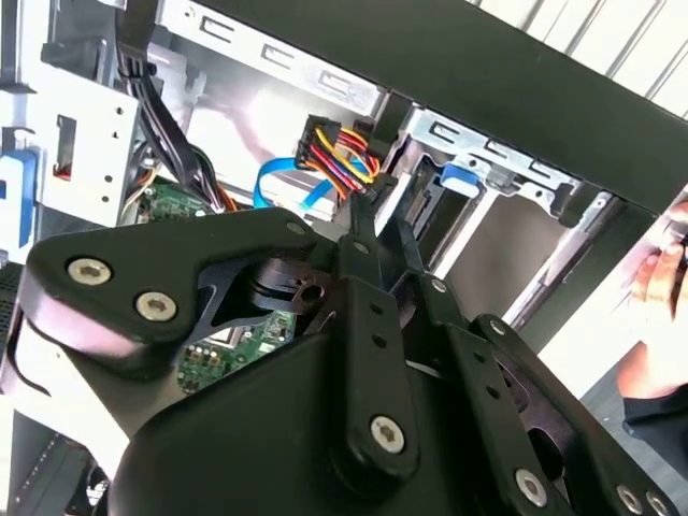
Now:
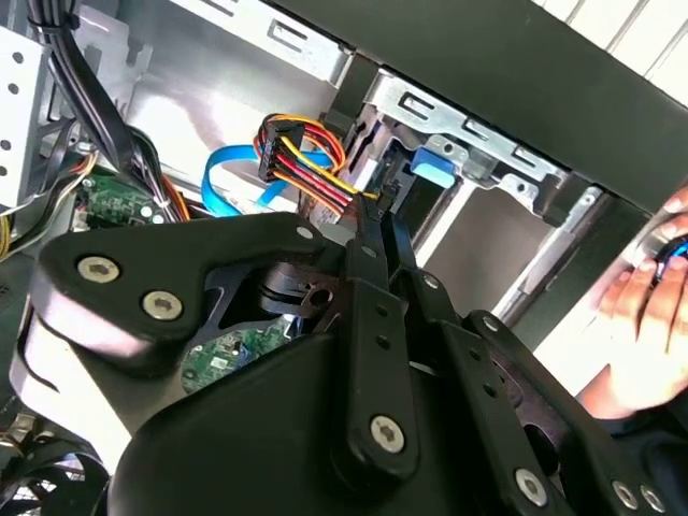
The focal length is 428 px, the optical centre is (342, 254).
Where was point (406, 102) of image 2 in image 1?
[436, 130]
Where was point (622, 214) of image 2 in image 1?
[631, 215]
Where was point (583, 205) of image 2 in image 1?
[595, 208]
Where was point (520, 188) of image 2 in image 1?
[538, 194]
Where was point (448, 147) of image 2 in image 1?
[473, 162]
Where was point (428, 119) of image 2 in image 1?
[454, 143]
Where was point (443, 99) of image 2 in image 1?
[467, 126]
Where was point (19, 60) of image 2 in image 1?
[120, 113]
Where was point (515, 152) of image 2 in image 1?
[532, 165]
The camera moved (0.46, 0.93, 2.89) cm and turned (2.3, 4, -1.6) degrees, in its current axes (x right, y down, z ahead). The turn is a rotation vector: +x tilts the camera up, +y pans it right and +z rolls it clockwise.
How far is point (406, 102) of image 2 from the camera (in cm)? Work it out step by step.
Match in image 1: (436, 130)
Lens distortion: small
With the camera's turn undone = (436, 130) rotated by (-2.3, -4, 1.6) degrees = (407, 152)
Disparity in y = 152 - 102 = 50 px
Pixels from centre = 152 - 254 = -102 px
Depth = (focal length * move down - pixels from centre * move ahead) / disparity = (428 * 0.93 - (-102) * 2.89) / 50 = (398.04 - (-294.78)) / 50 = 692.82 / 50 = 13.9 cm
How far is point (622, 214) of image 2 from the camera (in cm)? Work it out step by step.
Match in image 1: (631, 215)
Lens distortion: small
With the camera's turn undone = (631, 215) rotated by (-2.3, -4, 1.6) degrees = (589, 241)
Disparity in x = 589 - 622 = -33 px
Pixels from centre = 589 - 342 = 247 px
Depth = (focal length * move right - pixels from centre * move ahead) / disparity = (428 * 0.46 - 247 * 2.89) / (-33) = (196.88 - 713.83) / (-33) = -516.95 / (-33) = 15.7 cm
